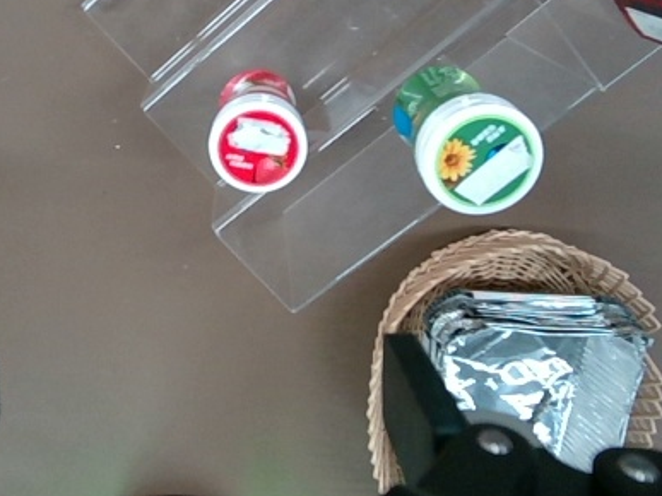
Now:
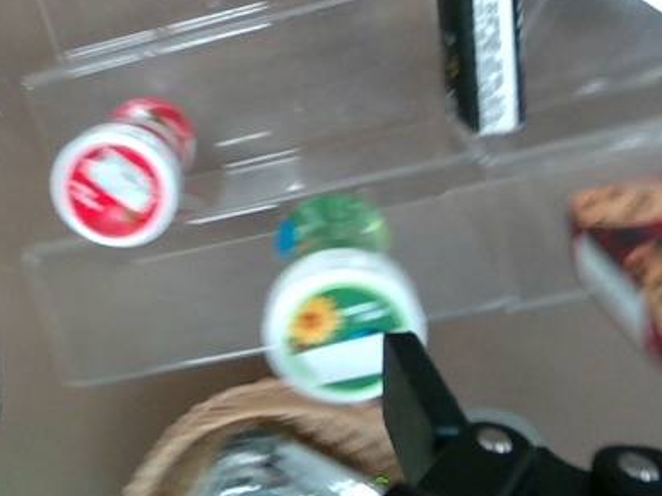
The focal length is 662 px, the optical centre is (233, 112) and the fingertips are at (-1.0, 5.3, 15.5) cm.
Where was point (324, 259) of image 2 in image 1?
[438, 114]
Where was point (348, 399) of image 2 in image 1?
[509, 204]
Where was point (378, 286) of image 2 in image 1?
[490, 112]
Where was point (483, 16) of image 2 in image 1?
out of view
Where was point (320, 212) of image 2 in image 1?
[419, 87]
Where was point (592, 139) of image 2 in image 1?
out of view
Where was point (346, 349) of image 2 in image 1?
[489, 167]
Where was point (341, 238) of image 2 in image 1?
[443, 95]
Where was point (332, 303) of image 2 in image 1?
[461, 140]
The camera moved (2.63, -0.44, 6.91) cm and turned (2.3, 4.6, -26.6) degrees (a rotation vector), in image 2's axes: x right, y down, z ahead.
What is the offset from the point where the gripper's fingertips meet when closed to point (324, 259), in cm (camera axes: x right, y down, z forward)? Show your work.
In image 1: (438, 114)
Lens distortion: small
With the camera's turn undone = (438, 114) rotated by (-2.3, -4.6, 26.6) degrees = (355, 217)
Disparity in y = 217 - 259 = -42 px
Pixels from centre = 217 - 112 = 105 px
Depth = (focal length * move down - pixels from centre * move ahead) / disparity = (662 * (-0.44) - 105 * 6.91) / (-42) = (-291.28 - 725.55) / (-42) = -1016.83 / (-42) = 24.2 cm
Right of the camera = (x - centre x) * depth / focal length = (324 - 233) * 24.2 / 662 = 3.3 cm
Down from the camera = (y - centre y) * depth / focal length = (259 - 112) * 24.2 / 662 = 5.4 cm
From the fingertips = (right, down, depth) - fingertips = (3.3, 5.4, 24.2) - (-1.0, 5.3, 15.5) = (4.3, 0.1, 8.7) cm
Between the fingers? no
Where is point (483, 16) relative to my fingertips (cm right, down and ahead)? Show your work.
In image 1: out of view, so can't triangulate
Depth by eye ~ 29.3 cm
Right of the camera = (x - centre x) * depth / focal length = (483 - 233) * 29.3 / 662 = 11.1 cm
Down from the camera = (y - centre y) * depth / focal length = (16 - 112) * 29.3 / 662 = -4.2 cm
From the fingertips = (right, down, depth) - fingertips = (11.1, -4.2, 29.3) - (-1.0, 5.3, 15.5) = (12.1, -9.5, 13.8) cm
Between the fingers? no
